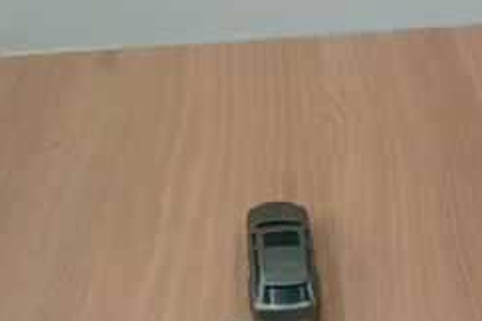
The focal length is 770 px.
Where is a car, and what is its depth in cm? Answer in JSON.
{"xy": [280, 268], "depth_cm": 28.3}
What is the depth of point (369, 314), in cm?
29.2
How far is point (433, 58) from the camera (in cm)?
44.9
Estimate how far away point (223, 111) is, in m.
0.410
